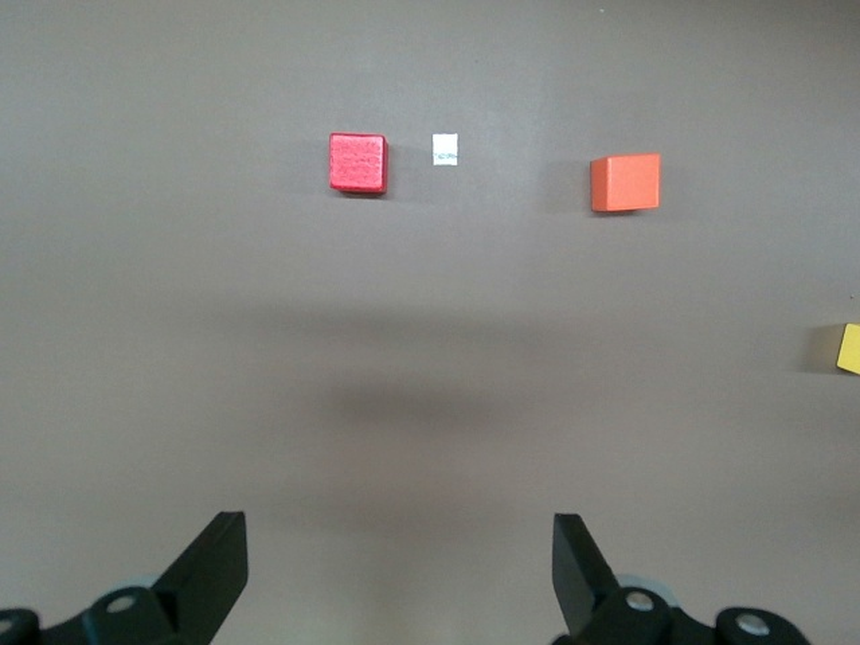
[request] Alignment to the small white scrap at <448, 151>, two components please: lateral and vertical.
(A) 2.4 centimetres to the left and 20.7 centimetres down
(B) 2.4 centimetres to the right and 20.7 centimetres down
(C) 2.4 centimetres to the left and 20.7 centimetres up
(D) 2.4 centimetres to the right and 20.7 centimetres up
[reply] (D) 2.4 centimetres to the right and 20.7 centimetres up
[request] Along the gripper's axis, how far is the small white scrap at <448, 151> ahead of the jaws?
(A) 63.3 centimetres
(B) 106.9 centimetres
(C) 37.4 centimetres
(D) 22.2 centimetres
[reply] (C) 37.4 centimetres
